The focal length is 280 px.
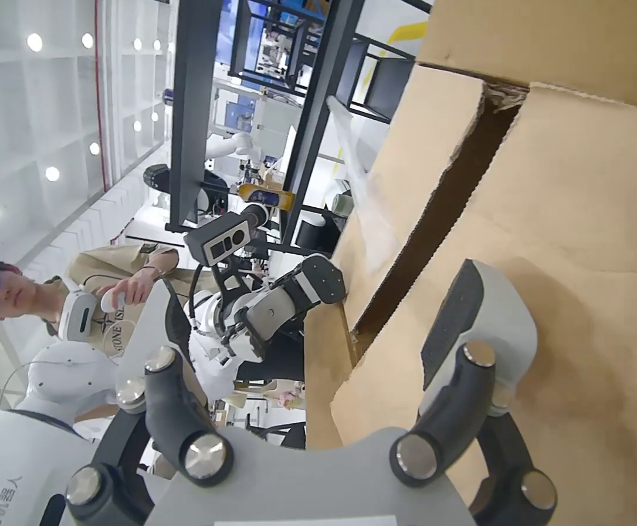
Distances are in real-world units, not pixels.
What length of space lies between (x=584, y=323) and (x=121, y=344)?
100.1 centimetres

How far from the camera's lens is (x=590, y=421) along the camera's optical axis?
8.6 centimetres

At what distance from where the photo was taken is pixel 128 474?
0.07 metres

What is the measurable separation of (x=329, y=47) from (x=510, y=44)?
2.593ft

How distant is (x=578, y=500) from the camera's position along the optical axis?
85 mm

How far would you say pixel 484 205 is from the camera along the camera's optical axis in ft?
0.45

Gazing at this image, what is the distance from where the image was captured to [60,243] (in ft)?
12.49

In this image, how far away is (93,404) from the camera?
509 mm

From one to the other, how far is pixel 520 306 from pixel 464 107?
5.65 inches

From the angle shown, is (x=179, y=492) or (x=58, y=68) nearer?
(x=179, y=492)

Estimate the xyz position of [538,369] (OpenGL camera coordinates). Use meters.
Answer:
(0.084, -0.041, -0.105)

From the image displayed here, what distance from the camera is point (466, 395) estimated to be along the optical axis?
0.07m

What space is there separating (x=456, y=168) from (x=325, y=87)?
2.030 ft

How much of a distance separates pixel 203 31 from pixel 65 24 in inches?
193.90

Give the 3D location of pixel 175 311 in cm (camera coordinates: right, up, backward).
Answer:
(-4.9, -1.7, -10.1)

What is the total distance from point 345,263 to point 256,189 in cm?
67.4

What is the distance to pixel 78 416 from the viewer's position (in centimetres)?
52.4

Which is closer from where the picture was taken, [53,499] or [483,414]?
[483,414]

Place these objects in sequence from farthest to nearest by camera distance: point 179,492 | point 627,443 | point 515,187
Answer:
point 515,187 > point 627,443 > point 179,492

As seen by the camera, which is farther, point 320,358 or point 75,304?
point 75,304

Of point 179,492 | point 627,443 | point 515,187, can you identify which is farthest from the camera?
point 515,187

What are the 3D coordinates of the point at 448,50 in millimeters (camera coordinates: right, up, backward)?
(91, 149, -182)

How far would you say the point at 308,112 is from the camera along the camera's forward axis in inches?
35.09
